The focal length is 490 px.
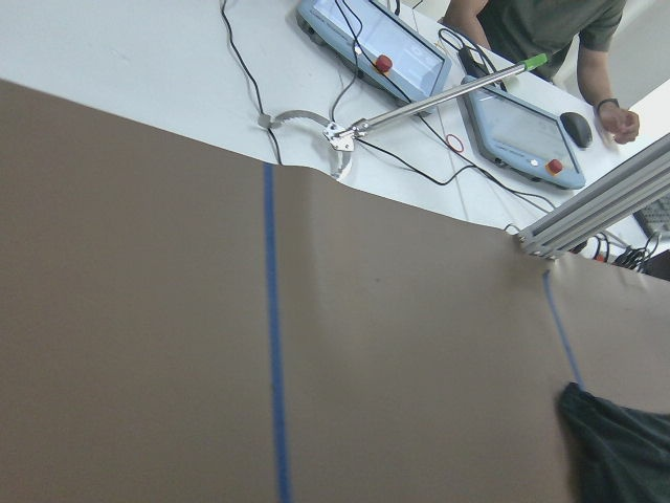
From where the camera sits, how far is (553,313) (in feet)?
2.093

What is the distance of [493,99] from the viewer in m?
1.043

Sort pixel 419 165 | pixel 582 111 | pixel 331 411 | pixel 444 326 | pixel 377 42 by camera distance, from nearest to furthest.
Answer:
pixel 331 411 → pixel 444 326 → pixel 419 165 → pixel 377 42 → pixel 582 111

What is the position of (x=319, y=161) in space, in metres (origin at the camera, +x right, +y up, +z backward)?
(-0.023, 0.136, -0.716)

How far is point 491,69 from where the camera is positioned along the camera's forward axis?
1157 millimetres

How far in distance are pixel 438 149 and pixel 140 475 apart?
0.736 m

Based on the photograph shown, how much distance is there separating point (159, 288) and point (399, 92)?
626 mm

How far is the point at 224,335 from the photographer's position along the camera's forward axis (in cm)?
39.9

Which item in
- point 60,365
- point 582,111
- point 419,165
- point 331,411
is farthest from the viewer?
point 582,111

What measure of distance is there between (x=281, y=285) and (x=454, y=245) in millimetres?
255

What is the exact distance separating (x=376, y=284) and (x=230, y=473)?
234 millimetres

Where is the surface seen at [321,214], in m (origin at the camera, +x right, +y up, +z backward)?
(-0.014, 0.043, -0.518)

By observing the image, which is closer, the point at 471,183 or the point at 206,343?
the point at 206,343

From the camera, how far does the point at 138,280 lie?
386 millimetres

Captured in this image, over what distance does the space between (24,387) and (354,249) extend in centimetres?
31.4

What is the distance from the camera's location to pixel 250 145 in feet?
2.181

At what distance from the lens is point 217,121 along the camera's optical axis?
2.148ft

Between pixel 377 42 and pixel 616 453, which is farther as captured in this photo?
pixel 377 42

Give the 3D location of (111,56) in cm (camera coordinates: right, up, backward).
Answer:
(-28.5, 25.2, -61.8)

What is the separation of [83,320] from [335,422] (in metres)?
0.213

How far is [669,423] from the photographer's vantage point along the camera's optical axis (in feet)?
2.076

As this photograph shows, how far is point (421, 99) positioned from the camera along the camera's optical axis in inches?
35.10

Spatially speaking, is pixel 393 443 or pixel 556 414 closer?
pixel 393 443
